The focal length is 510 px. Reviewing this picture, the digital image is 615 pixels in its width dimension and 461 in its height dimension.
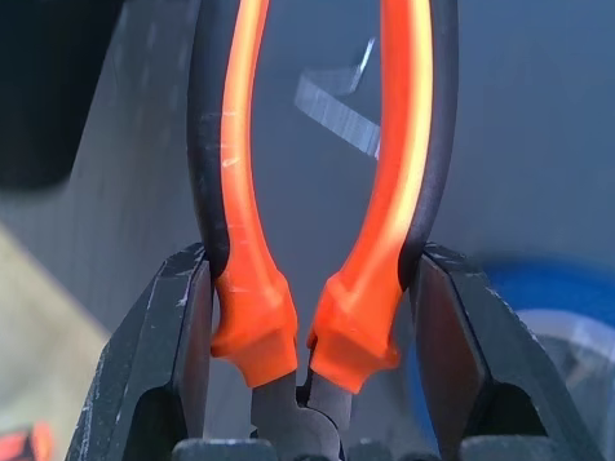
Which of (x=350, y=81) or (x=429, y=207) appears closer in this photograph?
(x=429, y=207)

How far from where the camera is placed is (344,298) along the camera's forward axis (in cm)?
12.7

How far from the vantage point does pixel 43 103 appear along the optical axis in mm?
210

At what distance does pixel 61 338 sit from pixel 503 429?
394 mm

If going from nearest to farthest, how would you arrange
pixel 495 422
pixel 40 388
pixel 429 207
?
pixel 495 422
pixel 429 207
pixel 40 388

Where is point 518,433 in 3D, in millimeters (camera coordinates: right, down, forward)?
(35, 34, 88)

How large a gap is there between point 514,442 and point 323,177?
183mm

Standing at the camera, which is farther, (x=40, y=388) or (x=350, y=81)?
(x=40, y=388)

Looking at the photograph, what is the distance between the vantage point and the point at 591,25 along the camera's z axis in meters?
0.170

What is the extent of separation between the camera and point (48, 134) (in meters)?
0.221

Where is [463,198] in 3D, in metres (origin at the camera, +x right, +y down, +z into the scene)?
(0.063, -0.013, 0.212)

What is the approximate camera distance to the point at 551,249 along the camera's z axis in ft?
0.655

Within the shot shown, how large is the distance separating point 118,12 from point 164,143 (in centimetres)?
9.9

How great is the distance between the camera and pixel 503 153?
0.198 meters

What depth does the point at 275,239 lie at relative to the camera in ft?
0.902

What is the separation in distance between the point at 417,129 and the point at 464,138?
95 mm

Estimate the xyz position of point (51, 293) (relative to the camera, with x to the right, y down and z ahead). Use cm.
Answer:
(-22.5, 5.6, 43.3)

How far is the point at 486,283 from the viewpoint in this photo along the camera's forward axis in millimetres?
113

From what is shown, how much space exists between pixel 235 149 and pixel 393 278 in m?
0.049

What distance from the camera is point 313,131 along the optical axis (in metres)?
0.241

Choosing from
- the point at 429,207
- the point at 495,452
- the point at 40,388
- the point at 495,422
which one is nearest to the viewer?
the point at 495,452

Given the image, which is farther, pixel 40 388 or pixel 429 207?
pixel 40 388
